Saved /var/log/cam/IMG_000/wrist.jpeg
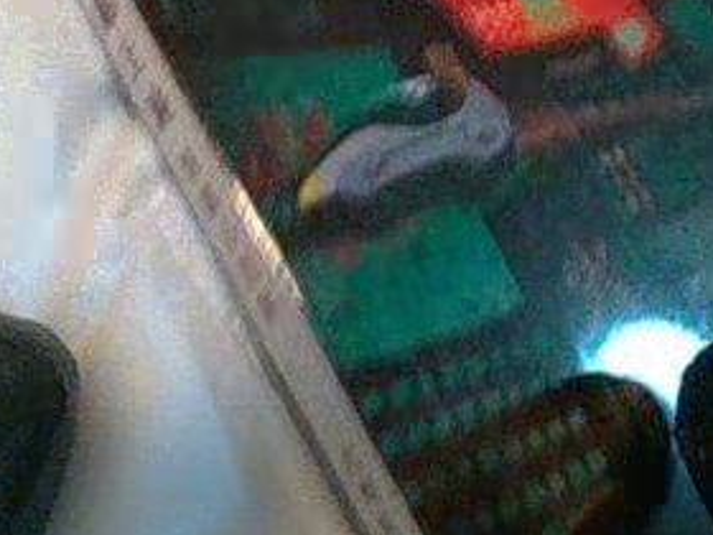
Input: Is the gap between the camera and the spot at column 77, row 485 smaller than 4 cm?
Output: no
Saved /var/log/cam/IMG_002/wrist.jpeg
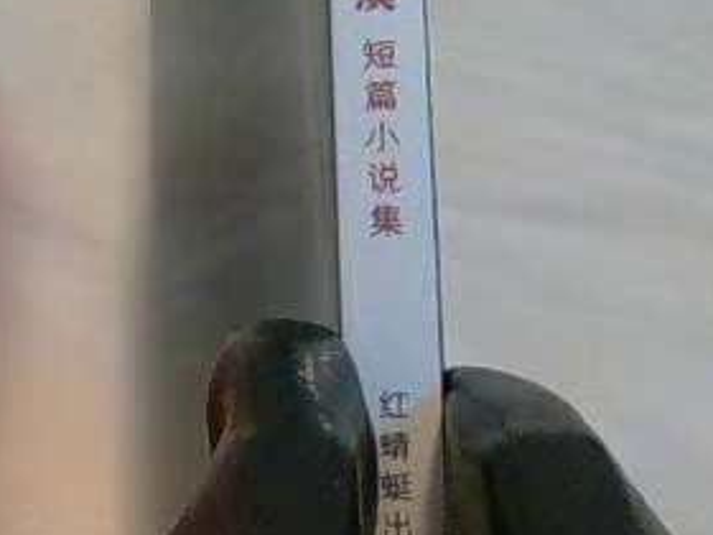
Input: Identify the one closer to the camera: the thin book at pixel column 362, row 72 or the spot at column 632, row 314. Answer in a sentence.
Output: Of the thin book at pixel column 362, row 72 and the spot at column 632, row 314, the shallower in depth is the thin book at pixel column 362, row 72.
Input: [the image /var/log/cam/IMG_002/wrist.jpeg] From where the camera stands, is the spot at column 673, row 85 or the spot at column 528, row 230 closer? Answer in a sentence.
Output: Of the spot at column 673, row 85 and the spot at column 528, row 230, the shallower in depth is the spot at column 528, row 230.
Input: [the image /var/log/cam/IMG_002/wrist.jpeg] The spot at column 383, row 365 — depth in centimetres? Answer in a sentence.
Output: The z-distance from the camera to the spot at column 383, row 365 is 9.6 cm.
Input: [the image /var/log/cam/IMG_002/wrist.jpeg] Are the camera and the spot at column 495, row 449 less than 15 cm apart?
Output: yes
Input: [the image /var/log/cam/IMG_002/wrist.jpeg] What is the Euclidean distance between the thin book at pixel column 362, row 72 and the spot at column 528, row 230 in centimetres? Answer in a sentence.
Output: Going straight from the thin book at pixel column 362, row 72 to the spot at column 528, row 230 covers 27.6 cm.
